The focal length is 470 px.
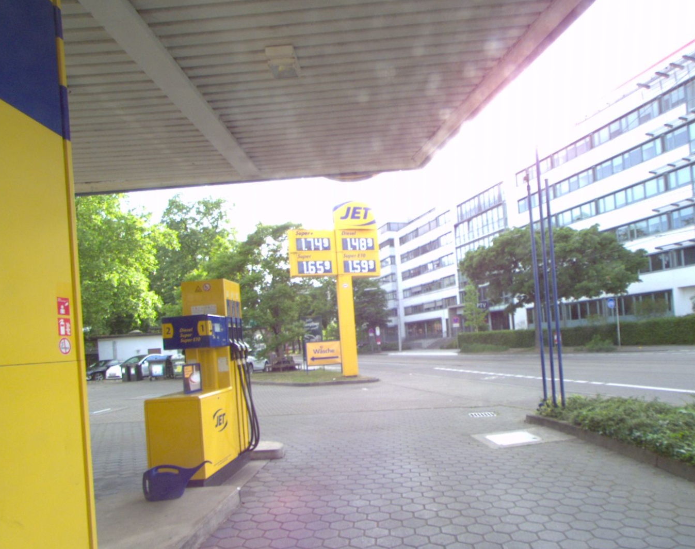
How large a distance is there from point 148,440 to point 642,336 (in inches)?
1301

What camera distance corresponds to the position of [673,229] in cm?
3588

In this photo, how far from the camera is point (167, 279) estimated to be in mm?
66301

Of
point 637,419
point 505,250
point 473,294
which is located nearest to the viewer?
point 637,419

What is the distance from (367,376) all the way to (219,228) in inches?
1741

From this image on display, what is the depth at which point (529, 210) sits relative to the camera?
830 centimetres

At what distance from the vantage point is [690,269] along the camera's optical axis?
113 ft

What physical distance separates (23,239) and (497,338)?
45.6m

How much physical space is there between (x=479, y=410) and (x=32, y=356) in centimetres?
984

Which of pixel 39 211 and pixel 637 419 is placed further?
pixel 637 419

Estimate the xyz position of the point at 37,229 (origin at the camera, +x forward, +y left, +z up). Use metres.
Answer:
(2.73, 1.65, 0.22)

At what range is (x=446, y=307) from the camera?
69237 mm

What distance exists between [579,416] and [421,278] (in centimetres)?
7021

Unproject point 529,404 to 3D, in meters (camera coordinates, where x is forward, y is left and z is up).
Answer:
(11.01, -4.57, -3.21)

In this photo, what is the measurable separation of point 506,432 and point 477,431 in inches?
21.5

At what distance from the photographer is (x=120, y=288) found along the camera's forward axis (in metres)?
36.6

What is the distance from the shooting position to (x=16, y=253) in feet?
8.45

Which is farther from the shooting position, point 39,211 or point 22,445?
point 39,211

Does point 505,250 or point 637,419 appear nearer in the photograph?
point 637,419

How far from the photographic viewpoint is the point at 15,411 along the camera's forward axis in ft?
7.86

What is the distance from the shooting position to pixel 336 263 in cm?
2111

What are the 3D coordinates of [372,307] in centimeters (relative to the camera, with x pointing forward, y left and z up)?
(6309, -377, -456)

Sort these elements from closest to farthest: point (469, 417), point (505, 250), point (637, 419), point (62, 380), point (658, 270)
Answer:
point (62, 380), point (637, 419), point (469, 417), point (505, 250), point (658, 270)
